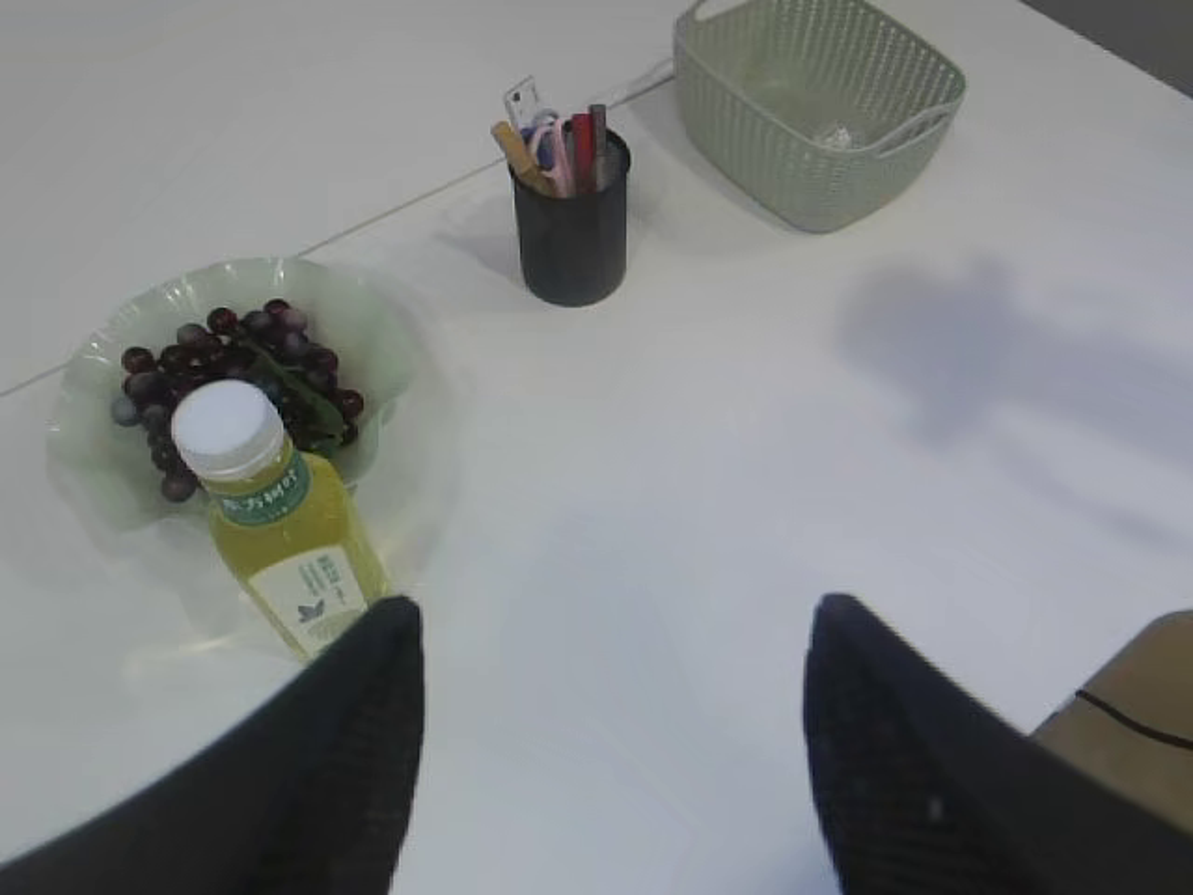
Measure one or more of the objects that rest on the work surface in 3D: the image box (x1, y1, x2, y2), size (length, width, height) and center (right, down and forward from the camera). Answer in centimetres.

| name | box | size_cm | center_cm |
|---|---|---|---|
| pale green bowl | [47, 257, 416, 530] | [23.9, 18.4, 5.5] | [-24.3, -3.6, 60.7] |
| black pen holder | [511, 131, 630, 308] | [8.9, 5.5, 9.5] | [-0.9, -15.0, 64.9] |

